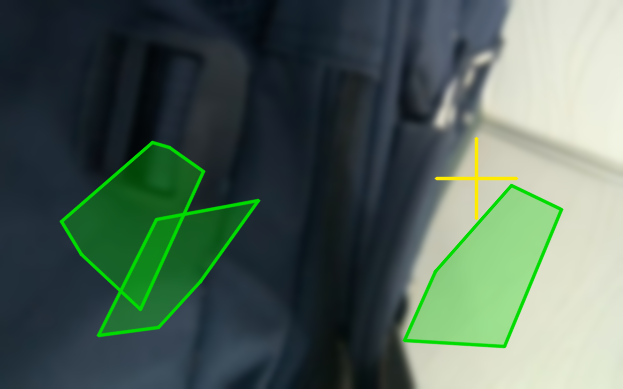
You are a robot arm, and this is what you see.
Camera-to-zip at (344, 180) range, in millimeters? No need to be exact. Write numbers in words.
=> seventy-nine millimetres
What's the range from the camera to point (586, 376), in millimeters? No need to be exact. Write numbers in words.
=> five hundred fifty-five millimetres
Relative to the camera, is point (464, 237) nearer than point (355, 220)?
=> no
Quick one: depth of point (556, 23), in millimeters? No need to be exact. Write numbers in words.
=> four hundred one millimetres
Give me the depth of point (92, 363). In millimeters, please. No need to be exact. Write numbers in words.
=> eighty-seven millimetres
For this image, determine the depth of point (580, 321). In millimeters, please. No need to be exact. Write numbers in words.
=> five hundred seventy-five millimetres
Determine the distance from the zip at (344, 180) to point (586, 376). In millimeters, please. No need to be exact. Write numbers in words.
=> seven hundred thirty millimetres
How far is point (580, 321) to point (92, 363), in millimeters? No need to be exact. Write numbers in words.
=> seven hundred forty-six millimetres
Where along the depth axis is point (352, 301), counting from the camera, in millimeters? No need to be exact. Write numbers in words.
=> eighty-five millimetres
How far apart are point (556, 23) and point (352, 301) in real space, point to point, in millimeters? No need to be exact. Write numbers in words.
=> five hundred eleven millimetres
